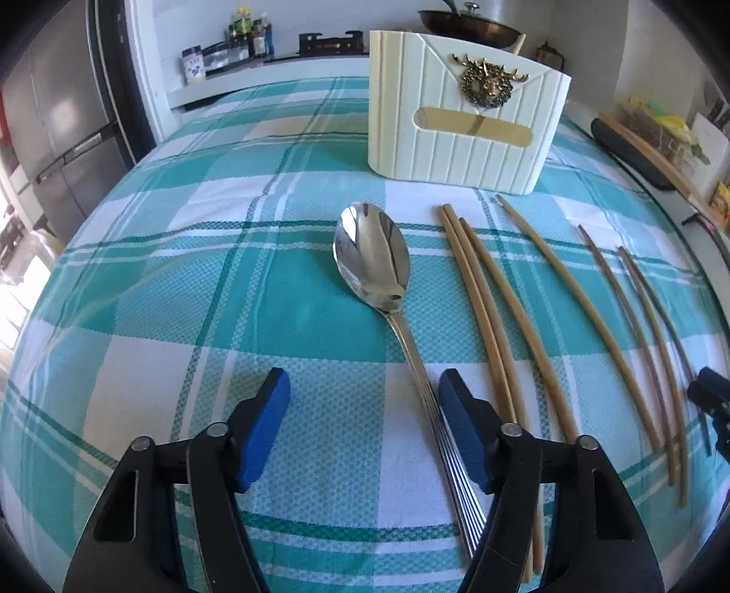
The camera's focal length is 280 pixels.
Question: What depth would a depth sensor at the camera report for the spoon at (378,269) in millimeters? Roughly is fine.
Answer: 143

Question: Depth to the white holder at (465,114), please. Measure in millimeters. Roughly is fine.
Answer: 161

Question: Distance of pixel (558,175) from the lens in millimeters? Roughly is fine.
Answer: 252

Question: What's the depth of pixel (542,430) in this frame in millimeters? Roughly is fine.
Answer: 103

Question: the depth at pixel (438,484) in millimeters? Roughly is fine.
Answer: 95

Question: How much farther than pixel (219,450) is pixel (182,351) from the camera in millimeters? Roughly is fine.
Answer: 63

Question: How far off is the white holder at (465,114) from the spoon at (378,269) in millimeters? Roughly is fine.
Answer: 137

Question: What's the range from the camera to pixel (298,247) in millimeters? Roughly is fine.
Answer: 170

